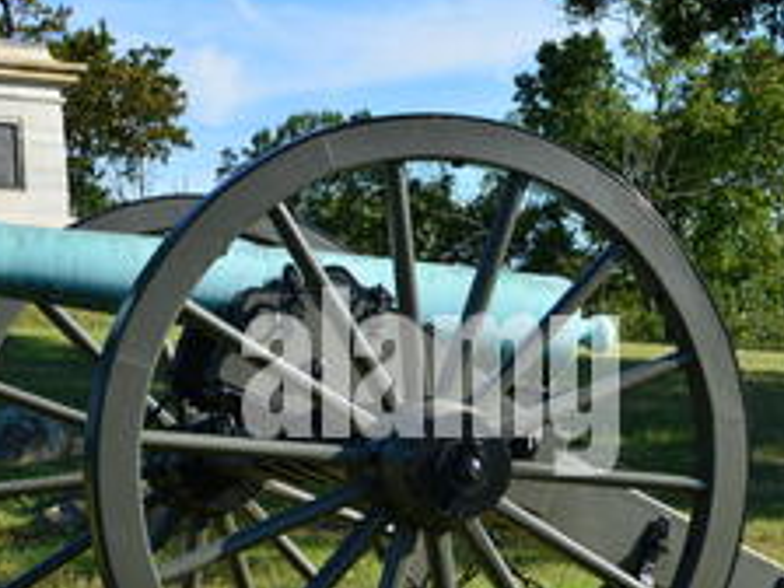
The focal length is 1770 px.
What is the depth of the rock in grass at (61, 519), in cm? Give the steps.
Edge pixels: (34, 523), (86, 512)
Actual size ~ 27.0 cm
Size in the image = sqrt((86 - 34)**2 + (523 - 512)**2) = 53 px
Distance from the camera = focal length * actual size / size in the image = 1770 * 27.0 / 53 = 901.7 cm
